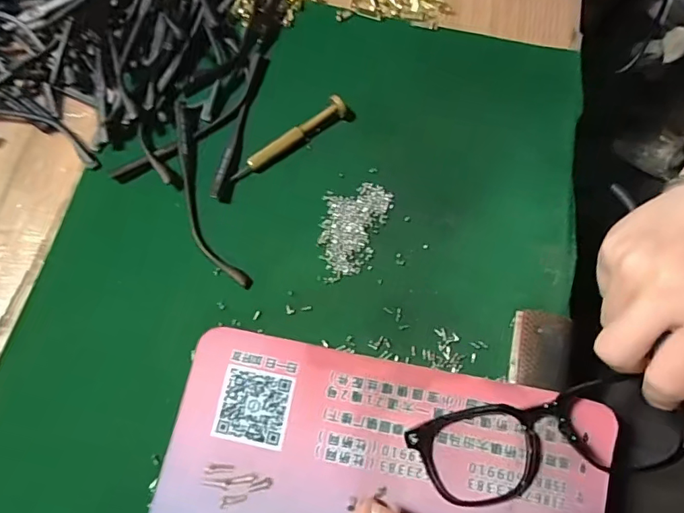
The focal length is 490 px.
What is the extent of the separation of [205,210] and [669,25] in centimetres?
131.5

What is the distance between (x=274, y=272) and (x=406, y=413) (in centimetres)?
11.2

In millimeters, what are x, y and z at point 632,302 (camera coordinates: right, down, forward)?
(133, 21, 228)

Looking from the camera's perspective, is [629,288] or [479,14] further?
[479,14]

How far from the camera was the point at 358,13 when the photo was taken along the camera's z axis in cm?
36.4

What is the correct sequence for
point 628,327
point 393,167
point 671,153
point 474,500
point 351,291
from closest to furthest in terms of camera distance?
point 628,327 < point 474,500 < point 351,291 < point 393,167 < point 671,153

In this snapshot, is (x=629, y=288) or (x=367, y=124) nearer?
(x=629, y=288)

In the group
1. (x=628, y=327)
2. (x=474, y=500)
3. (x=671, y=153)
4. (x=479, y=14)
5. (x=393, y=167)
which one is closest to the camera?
(x=628, y=327)

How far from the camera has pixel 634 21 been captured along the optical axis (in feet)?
3.781

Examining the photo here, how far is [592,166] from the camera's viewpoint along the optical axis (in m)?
1.207

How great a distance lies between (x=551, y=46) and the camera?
0.363m

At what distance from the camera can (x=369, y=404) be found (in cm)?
27.2

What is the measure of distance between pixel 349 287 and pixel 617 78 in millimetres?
1167

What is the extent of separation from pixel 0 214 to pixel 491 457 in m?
0.327

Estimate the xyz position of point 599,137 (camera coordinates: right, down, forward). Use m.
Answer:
(0.632, -0.292, 1.223)

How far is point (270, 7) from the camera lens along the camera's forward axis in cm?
35.8

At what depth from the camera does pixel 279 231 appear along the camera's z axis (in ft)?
1.015

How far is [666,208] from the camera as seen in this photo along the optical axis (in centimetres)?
23.7

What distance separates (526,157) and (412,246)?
0.336 feet

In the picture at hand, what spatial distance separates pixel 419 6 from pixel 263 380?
29.0 centimetres

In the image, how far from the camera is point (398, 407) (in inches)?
10.69

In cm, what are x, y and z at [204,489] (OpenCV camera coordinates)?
(-7.2, 12.2, 25.6)

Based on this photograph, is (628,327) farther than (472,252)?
No
